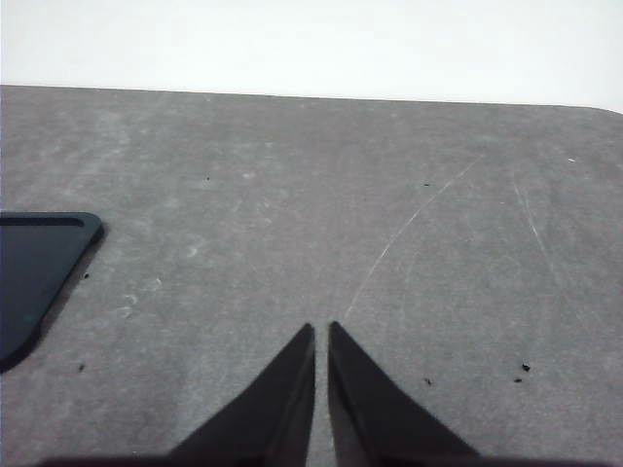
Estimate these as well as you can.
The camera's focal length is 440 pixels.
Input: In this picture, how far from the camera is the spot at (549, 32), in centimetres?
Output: About 64.9 cm
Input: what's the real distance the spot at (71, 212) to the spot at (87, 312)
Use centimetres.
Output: About 12.1 cm
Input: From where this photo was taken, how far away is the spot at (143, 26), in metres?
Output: About 0.638 m
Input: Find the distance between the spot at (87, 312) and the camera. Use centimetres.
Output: About 28.6 cm
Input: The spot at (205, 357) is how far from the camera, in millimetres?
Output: About 261 mm
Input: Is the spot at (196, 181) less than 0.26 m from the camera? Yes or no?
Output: No
